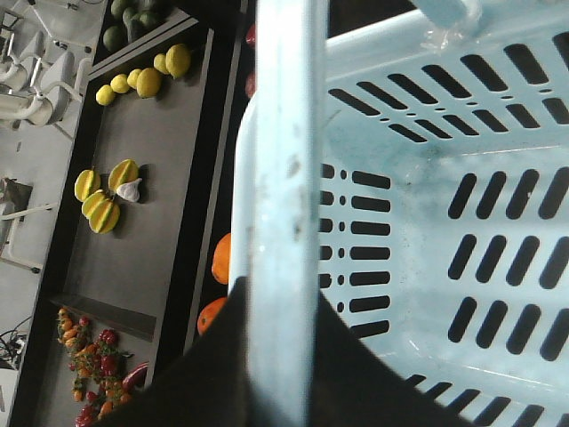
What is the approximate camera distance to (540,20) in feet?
0.50

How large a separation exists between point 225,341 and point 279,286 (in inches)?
0.59

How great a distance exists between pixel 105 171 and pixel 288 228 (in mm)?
1393

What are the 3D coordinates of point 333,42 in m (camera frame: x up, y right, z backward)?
(0.070, 0.027, -0.202)

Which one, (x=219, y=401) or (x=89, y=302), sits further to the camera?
(x=89, y=302)

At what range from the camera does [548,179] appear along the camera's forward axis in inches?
10.50

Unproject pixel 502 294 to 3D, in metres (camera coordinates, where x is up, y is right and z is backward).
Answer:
(-0.062, 0.141, -0.276)

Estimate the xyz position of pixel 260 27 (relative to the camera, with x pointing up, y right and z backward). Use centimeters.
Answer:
(3.5, -0.3, -9.2)

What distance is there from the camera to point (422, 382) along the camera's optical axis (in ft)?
0.93

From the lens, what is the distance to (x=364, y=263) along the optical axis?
0.969 ft

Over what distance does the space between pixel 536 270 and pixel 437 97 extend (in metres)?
0.13

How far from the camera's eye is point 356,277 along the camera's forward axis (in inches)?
11.48

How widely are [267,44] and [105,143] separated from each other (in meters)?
1.44

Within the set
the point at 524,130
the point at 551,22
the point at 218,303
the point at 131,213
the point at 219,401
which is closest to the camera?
the point at 219,401

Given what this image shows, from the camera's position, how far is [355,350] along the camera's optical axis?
0.08 meters

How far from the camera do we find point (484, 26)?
6.32 inches

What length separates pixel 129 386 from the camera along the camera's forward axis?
960mm

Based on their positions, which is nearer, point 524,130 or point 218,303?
point 524,130

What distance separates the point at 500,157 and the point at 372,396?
261 mm

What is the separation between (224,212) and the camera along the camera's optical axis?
32.28 inches

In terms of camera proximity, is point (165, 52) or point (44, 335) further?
point (44, 335)

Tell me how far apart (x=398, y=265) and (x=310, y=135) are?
253 mm

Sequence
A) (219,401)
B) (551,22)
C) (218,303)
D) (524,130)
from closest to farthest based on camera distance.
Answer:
(219,401)
(551,22)
(524,130)
(218,303)
